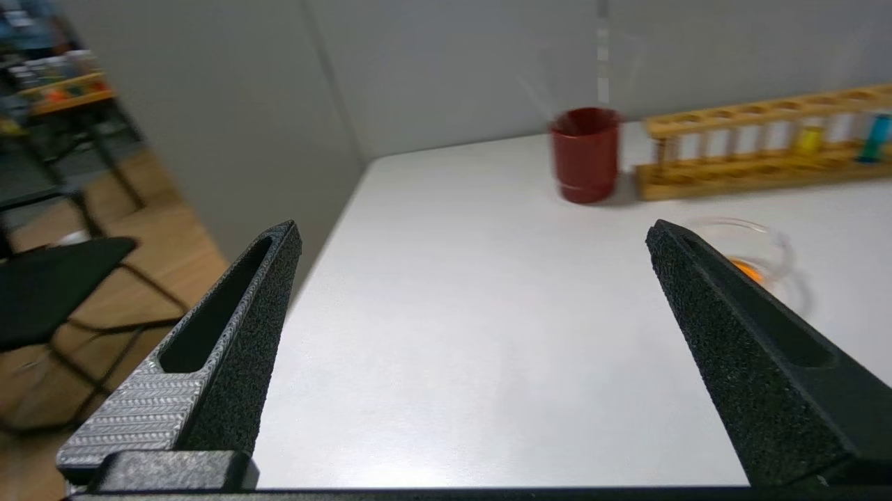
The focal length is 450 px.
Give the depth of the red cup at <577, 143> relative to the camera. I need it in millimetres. Approximately 482 mm.
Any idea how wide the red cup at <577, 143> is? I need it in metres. Approximately 0.068 m.
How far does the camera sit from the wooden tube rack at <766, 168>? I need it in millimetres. Approximately 477 mm.
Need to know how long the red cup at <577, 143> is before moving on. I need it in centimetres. Approximately 11.3 cm.
